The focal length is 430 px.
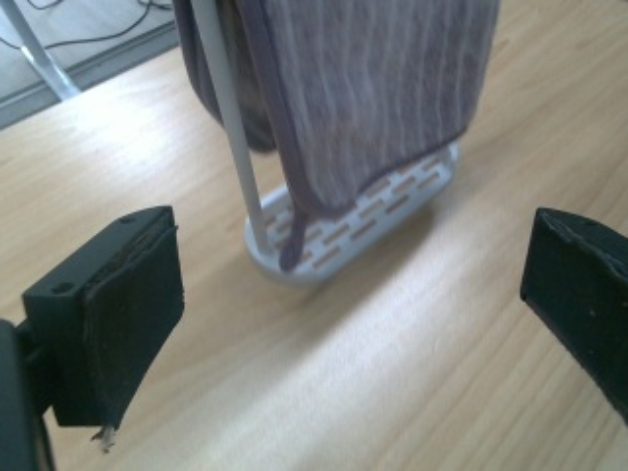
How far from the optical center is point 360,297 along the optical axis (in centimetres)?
25.3

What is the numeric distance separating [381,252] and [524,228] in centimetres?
9.7

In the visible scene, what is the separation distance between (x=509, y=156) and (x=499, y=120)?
0.040 meters

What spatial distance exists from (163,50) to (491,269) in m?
1.640

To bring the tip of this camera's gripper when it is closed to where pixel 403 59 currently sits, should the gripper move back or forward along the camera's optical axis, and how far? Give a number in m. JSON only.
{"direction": "forward", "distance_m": 0.080}

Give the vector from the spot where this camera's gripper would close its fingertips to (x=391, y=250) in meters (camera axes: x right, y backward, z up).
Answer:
(0.042, -0.163, -0.014)

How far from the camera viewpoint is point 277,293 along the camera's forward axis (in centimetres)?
25.7

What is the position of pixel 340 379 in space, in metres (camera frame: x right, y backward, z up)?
(0.014, -0.226, -0.077)

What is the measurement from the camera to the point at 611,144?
1.039ft

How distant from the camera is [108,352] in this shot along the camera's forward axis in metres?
0.072

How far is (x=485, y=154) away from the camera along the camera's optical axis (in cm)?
31.5

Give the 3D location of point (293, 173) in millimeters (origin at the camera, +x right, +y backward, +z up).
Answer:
(-8, -178, 26)

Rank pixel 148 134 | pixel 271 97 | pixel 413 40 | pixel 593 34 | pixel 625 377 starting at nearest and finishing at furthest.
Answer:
pixel 625 377 < pixel 271 97 < pixel 413 40 < pixel 148 134 < pixel 593 34

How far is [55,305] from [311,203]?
0.436 feet

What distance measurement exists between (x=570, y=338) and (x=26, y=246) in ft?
1.036

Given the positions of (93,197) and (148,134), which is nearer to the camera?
(93,197)

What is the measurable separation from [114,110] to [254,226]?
211mm

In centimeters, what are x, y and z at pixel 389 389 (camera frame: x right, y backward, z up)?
(4.0, -22.2, -8.1)

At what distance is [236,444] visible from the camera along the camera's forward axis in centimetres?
21.1

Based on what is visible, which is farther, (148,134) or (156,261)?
(148,134)

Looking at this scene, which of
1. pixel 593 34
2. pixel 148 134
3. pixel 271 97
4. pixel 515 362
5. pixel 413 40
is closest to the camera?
pixel 271 97

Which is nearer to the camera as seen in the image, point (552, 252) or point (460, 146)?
point (552, 252)

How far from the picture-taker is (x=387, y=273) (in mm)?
261

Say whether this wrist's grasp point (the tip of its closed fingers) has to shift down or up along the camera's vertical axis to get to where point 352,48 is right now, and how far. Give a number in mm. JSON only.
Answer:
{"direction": "up", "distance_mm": 70}

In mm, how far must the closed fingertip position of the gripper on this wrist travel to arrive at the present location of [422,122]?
131

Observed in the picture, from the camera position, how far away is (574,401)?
21.4cm

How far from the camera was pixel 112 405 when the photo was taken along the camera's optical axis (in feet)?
0.241
